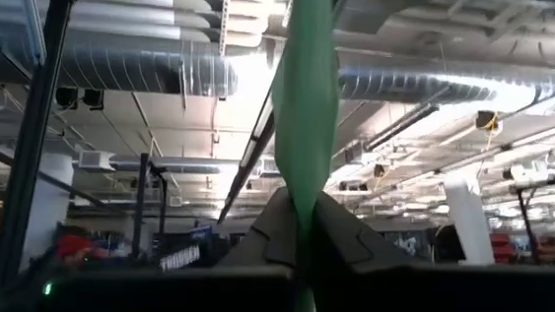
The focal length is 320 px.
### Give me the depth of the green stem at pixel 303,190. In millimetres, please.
As far as I can tell, the green stem at pixel 303,190 is 89 mm from the camera.

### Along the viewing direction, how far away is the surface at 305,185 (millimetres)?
In camera coordinates, the surface at 305,185 has a depth of 89 mm.

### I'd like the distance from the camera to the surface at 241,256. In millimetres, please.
Relative to the camera, the surface at 241,256 sits at a depth of 63 mm.

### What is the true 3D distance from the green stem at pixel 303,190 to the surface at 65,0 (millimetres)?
distance from the green stem at pixel 303,190 to the surface at 65,0 is roughly 763 mm

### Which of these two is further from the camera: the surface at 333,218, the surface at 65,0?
Of the surface at 333,218 and the surface at 65,0, the one farther from the camera is the surface at 65,0.

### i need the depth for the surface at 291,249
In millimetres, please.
Measured from the camera, the surface at 291,249 is 67 mm away.

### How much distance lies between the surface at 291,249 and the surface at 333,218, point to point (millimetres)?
In the real scene, the surface at 291,249 and the surface at 333,218 are separated by 19 mm, point to point.

